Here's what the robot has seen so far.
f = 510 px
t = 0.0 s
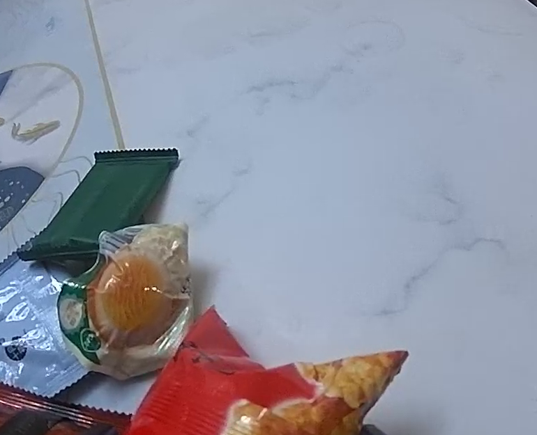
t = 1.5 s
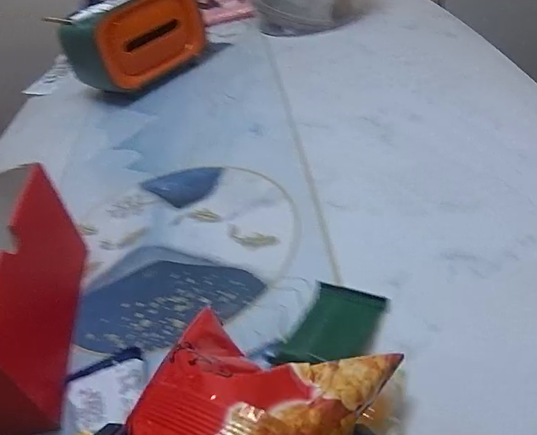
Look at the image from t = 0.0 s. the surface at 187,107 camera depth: 31.0 centimetres.
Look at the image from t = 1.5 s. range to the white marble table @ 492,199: 41.8 centimetres.
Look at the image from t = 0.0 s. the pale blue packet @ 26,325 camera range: 21.1 centimetres.
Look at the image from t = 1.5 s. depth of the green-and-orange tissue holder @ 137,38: 71.1 centimetres.
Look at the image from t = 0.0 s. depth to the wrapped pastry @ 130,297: 19.2 centimetres.
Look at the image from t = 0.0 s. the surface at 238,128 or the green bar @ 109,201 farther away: The surface at 238,128.
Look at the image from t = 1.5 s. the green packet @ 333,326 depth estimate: 32.9 centimetres.
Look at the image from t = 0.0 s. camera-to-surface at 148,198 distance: 25.2 centimetres.
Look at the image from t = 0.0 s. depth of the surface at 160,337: 19.7 centimetres.
